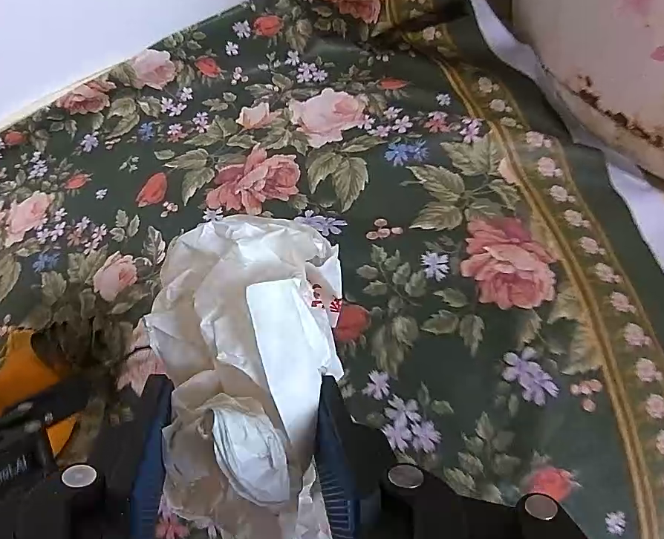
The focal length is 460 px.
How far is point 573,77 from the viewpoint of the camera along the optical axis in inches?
8.33

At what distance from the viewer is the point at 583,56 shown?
0.20 m

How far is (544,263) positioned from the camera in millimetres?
210

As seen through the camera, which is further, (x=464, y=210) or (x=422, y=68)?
(x=422, y=68)

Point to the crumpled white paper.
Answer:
(249, 381)

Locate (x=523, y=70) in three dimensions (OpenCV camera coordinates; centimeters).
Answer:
(12.3, -11.9, 24.6)

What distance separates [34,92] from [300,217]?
0.29 metres

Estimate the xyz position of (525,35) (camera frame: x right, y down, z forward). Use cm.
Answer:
(12.4, -13.9, 23.4)

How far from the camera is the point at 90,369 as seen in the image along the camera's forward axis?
8.36 inches

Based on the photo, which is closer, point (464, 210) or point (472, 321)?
point (472, 321)

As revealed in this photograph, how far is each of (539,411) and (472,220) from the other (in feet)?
0.33

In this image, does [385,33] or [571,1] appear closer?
[571,1]

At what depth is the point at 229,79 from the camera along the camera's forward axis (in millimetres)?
337

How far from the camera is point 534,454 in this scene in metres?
0.17

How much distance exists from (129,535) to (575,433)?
0.17m

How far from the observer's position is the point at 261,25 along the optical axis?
1.037 feet

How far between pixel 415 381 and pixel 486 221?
0.302 ft

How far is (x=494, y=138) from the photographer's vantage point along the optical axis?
9.93 inches
